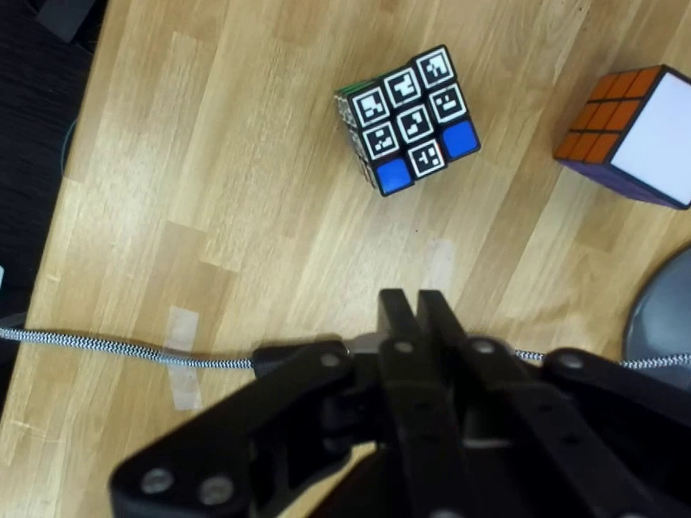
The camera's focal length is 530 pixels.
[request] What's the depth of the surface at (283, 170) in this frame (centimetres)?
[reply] 32.0 cm
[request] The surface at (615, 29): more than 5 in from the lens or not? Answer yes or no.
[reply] yes
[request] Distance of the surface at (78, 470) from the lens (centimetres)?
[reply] 35.4 cm
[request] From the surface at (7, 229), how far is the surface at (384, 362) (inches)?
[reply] 43.7 in
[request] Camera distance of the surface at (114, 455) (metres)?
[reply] 0.353 m
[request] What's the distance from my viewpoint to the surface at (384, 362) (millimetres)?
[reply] 122 mm
